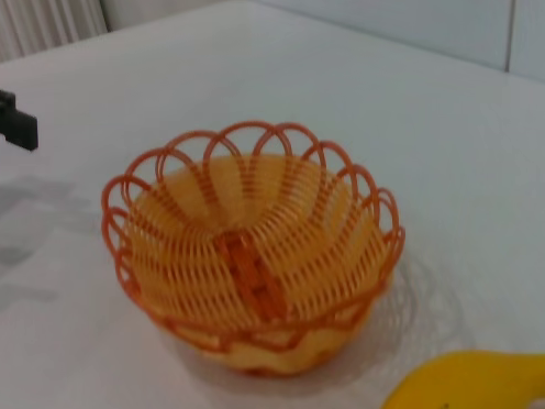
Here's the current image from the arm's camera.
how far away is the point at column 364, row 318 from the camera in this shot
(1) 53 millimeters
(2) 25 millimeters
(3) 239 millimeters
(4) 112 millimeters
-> 3
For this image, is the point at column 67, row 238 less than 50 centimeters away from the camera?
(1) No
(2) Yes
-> 2
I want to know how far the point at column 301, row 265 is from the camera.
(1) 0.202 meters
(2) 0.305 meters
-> 2
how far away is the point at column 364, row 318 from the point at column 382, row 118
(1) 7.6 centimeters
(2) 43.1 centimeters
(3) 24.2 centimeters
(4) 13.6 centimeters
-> 3
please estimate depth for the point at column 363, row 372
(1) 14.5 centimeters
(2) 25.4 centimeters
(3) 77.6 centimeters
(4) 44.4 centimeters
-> 2
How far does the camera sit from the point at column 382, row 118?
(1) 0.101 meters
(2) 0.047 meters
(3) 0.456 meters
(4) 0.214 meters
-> 3
